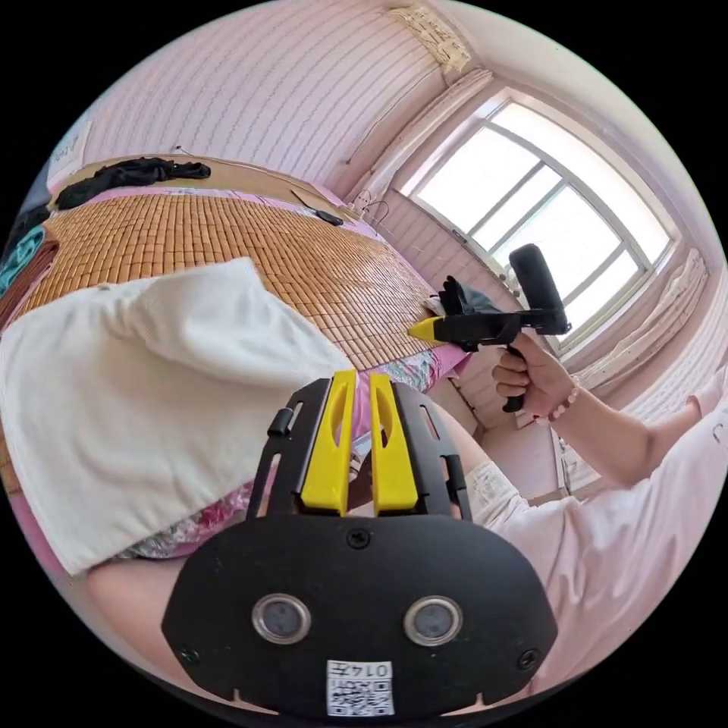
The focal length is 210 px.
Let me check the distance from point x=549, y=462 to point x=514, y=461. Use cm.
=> 33.4 centimeters
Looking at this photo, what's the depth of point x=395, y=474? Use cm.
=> 6.9 centimeters
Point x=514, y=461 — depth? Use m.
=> 1.332 meters
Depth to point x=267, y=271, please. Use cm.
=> 49.9 centimeters
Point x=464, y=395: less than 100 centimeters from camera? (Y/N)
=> N
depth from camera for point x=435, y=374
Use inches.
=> 29.2 inches
